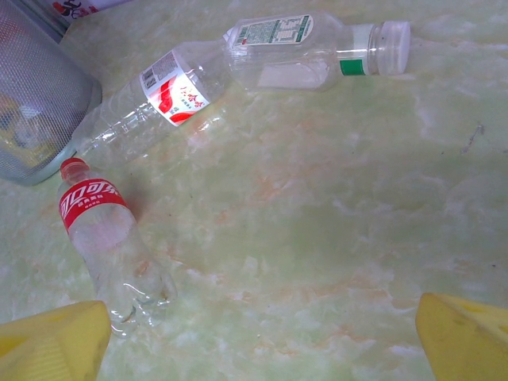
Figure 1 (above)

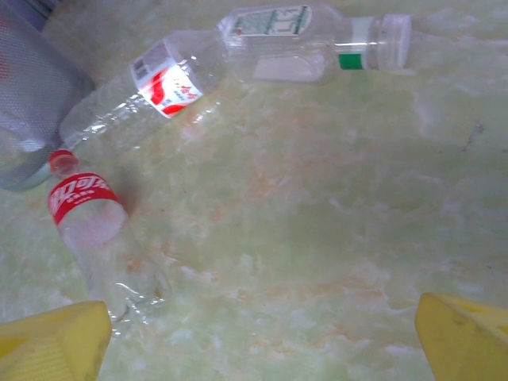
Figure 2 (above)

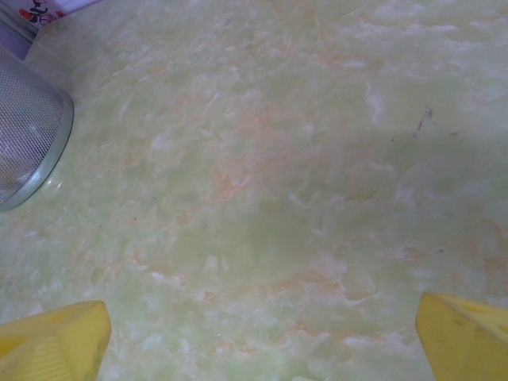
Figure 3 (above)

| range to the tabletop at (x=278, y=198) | 25.4 centimetres |
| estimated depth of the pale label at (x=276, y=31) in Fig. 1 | 27.5 centimetres |
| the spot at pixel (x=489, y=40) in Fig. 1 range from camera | 25.0 centimetres |
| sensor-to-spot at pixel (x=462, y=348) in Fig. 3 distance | 7.5 centimetres |
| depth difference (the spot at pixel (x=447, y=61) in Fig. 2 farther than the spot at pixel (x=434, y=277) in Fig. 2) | 5.0 centimetres |
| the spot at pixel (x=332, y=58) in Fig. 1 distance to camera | 26.3 centimetres |
